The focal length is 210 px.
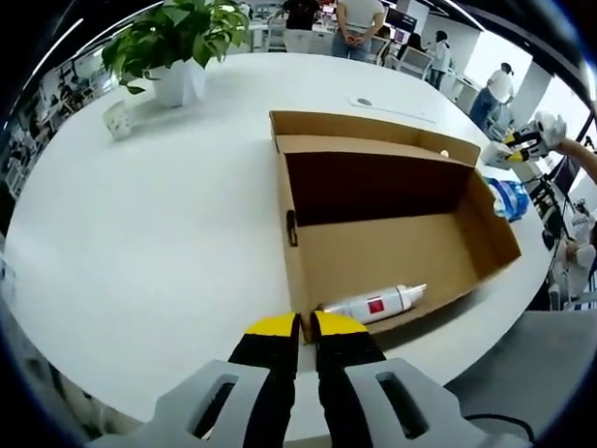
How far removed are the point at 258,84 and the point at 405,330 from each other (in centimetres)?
61.3

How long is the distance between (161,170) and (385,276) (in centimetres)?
36.0

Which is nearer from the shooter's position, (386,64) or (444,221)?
(444,221)

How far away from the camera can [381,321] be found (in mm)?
160

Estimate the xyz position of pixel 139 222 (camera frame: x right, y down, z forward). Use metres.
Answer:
(-0.222, -0.002, 0.222)

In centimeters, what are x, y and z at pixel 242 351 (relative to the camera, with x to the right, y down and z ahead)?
(-2.4, 5.3, 7.1)

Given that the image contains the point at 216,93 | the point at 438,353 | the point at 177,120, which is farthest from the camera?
the point at 216,93

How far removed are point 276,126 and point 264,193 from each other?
116 mm

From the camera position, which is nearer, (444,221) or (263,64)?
(444,221)

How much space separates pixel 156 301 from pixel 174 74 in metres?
0.45

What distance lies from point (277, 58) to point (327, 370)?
3.104ft

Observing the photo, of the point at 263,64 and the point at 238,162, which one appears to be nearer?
the point at 238,162

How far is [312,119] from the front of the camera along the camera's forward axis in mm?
295

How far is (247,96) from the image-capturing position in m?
0.41

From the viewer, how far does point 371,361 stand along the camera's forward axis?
62mm

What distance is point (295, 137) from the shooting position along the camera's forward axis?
288 mm

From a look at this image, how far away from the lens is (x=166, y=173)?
0.27m

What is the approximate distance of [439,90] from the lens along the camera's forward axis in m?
2.48

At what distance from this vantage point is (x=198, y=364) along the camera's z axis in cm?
15.1

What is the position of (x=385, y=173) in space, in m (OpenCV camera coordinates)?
(0.096, -0.056, 0.209)

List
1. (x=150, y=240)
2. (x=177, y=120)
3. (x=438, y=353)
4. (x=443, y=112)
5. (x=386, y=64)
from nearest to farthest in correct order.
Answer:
1. (x=438, y=353)
2. (x=150, y=240)
3. (x=177, y=120)
4. (x=443, y=112)
5. (x=386, y=64)

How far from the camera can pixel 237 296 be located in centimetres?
19.3

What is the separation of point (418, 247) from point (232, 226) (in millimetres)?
236
